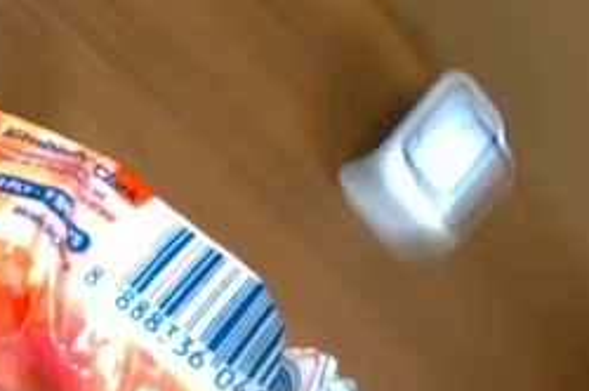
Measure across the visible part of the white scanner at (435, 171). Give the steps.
Physical span ~ 14.9 cm
Opposite edges: (374, 230), (497, 113)
Span in pixels = sqrt((497 - 374)**2 + (230 - 113)**2) = 170 px
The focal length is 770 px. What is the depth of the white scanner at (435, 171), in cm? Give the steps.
Depth = focal length * physical span / span in pixels = 770 * 14.9 / 170 = 67.5 cm
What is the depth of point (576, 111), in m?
0.666
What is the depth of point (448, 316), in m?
0.728
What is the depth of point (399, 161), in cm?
64.2
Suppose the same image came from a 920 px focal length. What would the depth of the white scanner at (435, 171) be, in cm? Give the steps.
Depth = focal length * physical span / span in pixels = 920 * 14.9 / 170 = 80.6 cm
